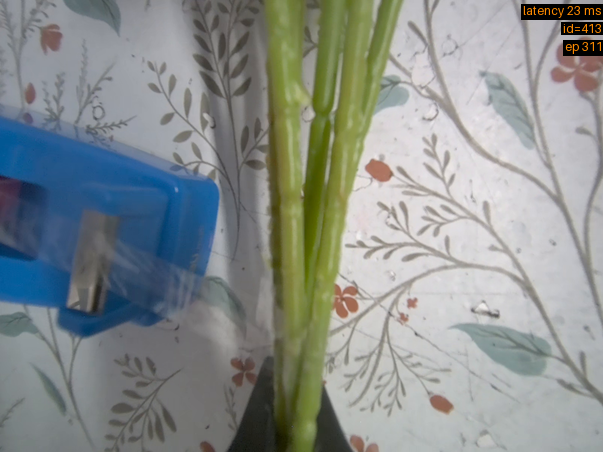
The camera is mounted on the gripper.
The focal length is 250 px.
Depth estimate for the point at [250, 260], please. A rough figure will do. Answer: Maybe 105 mm.
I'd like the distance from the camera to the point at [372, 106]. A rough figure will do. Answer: About 89 mm.
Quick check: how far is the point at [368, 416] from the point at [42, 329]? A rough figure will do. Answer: Straight line: 152 mm.
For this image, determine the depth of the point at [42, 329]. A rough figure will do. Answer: Around 115 mm.
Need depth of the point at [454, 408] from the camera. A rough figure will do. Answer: Maybe 98 mm.
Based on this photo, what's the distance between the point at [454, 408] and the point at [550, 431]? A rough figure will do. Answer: My estimate is 32 mm.
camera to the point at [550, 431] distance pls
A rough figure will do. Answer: The depth is 94 mm.
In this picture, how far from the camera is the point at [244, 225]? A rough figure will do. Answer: About 104 mm from the camera.
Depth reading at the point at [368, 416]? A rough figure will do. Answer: Looks like 104 mm.
